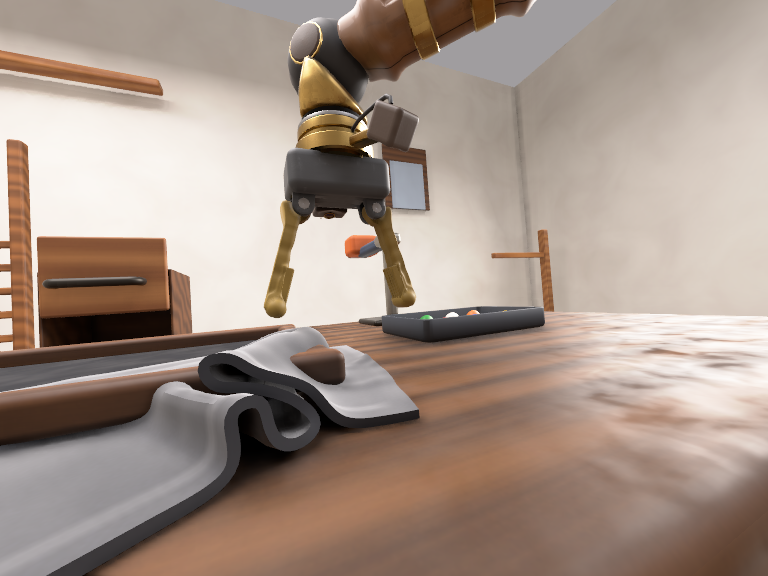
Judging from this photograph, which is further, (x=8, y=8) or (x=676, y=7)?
(x=676, y=7)

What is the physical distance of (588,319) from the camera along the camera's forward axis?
47.6 cm

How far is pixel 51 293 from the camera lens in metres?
0.391

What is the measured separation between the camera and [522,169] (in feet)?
8.361

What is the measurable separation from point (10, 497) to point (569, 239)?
2623mm

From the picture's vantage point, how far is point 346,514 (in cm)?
8.2

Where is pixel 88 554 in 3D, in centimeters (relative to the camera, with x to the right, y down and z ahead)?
(-6.9, 6.2, 6.8)

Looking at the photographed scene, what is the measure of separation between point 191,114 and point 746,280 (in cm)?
294.1

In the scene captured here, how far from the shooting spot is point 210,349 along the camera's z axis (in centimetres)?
35.5

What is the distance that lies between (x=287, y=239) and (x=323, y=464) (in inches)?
6.82

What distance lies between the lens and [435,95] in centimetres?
224.7

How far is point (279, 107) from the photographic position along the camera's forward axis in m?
1.789

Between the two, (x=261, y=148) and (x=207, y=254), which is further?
(x=261, y=148)

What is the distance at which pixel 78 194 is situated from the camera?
1.403 m

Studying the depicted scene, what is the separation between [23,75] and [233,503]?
2293 mm

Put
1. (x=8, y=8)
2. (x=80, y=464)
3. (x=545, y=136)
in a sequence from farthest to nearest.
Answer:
1. (x=545, y=136)
2. (x=8, y=8)
3. (x=80, y=464)

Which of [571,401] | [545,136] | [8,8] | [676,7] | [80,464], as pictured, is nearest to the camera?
[80,464]

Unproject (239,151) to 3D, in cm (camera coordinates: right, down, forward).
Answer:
(-82.9, -78.3, 168.9)

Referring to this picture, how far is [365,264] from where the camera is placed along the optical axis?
1953 millimetres

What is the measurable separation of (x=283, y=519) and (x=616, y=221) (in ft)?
7.992

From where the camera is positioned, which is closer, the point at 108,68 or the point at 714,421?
the point at 714,421

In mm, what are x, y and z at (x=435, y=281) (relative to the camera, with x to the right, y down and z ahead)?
(378, -48, 2159)

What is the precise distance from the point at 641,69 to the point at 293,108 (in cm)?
209.7
